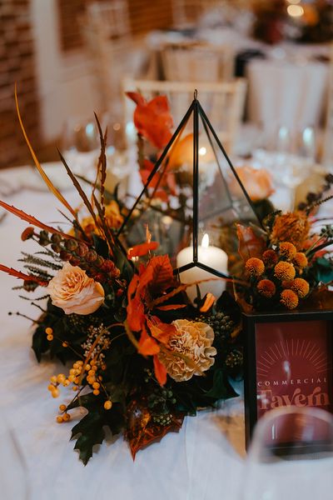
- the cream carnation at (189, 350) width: 7.8 centimeters
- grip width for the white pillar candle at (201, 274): 6.7 centimeters
